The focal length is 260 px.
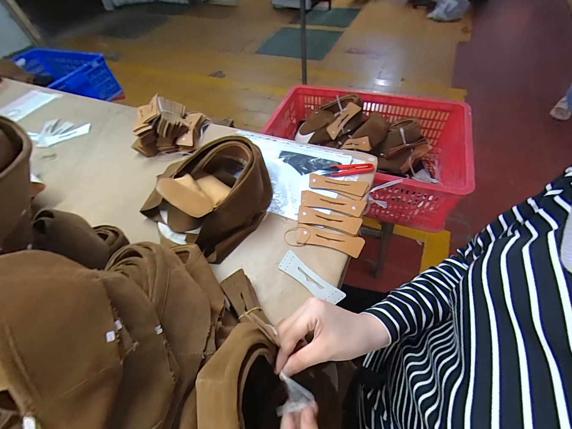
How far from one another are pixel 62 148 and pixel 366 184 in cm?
81.5

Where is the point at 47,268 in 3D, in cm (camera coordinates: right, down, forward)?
(-21.1, 4.8, 22.8)

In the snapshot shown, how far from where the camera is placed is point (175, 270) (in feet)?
1.05

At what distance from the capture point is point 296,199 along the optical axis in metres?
0.55

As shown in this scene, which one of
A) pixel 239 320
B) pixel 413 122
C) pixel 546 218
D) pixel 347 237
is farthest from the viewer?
pixel 413 122

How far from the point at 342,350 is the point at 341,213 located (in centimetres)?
28.7

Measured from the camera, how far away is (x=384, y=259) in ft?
4.02

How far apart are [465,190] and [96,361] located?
2.388 ft

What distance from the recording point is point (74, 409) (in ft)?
0.71

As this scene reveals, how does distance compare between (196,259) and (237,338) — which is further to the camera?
(196,259)

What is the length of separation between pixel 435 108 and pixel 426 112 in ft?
0.09

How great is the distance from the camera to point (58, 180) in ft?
2.10

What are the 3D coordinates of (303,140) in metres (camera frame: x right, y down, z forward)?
(0.064, -0.276, 0.961)

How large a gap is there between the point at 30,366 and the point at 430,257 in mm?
1410

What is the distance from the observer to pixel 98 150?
702 millimetres

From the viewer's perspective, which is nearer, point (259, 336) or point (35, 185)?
point (259, 336)

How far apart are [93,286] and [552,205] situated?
43.3cm

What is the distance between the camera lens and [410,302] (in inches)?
13.54

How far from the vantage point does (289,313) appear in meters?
0.42

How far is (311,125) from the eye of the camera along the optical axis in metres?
1.00

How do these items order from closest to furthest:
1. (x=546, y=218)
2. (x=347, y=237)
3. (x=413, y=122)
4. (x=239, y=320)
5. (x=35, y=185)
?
(x=546, y=218) < (x=239, y=320) < (x=347, y=237) < (x=35, y=185) < (x=413, y=122)

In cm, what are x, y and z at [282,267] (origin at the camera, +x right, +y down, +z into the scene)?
(-0.6, 9.5, 46.6)

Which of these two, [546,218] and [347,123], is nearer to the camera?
[546,218]
